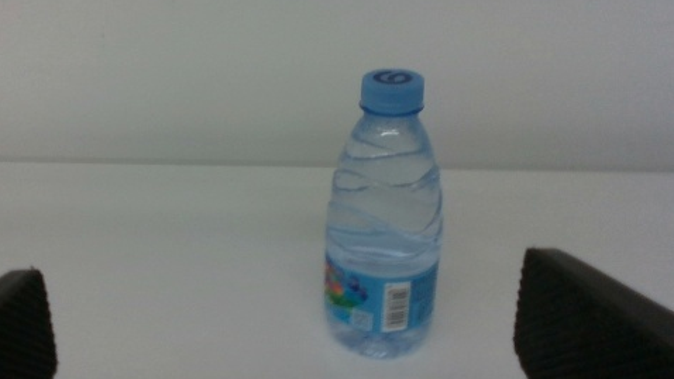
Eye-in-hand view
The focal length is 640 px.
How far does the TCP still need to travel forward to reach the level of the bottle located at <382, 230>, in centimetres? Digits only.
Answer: 20.4
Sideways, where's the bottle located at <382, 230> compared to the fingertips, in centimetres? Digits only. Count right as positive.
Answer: 5.7
